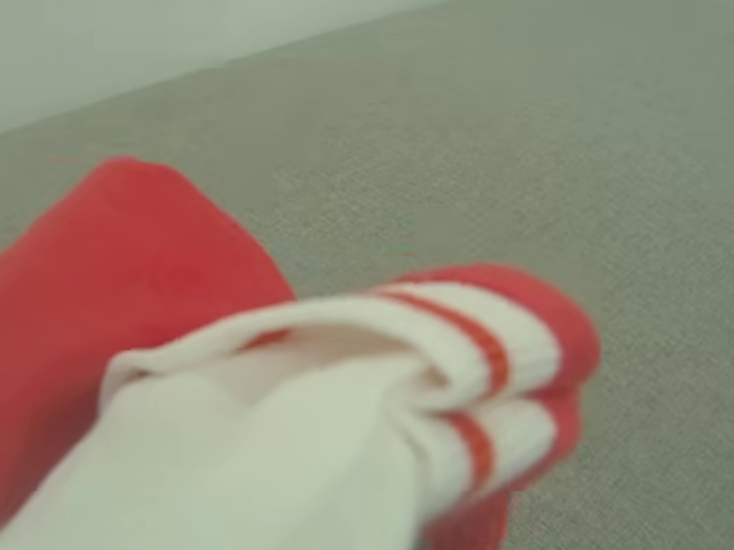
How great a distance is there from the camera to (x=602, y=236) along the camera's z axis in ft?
1.044

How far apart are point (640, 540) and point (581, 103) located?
28.0 centimetres

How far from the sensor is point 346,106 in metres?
0.382

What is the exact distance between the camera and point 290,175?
32.2 centimetres

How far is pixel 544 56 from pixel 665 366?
0.267 metres

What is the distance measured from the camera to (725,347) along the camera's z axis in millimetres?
274

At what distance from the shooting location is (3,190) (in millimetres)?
289

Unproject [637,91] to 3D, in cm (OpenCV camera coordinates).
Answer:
(15.7, -10.5, 44.5)

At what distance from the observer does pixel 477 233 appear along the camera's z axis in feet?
1.009

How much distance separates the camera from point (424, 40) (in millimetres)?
469

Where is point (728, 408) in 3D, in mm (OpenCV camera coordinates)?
(125, 46, 250)

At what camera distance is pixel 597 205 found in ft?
1.107

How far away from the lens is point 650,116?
1.382 feet

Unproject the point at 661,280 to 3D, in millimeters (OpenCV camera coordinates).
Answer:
(119, 3, 300)

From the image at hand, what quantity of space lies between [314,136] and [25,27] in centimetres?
19.7
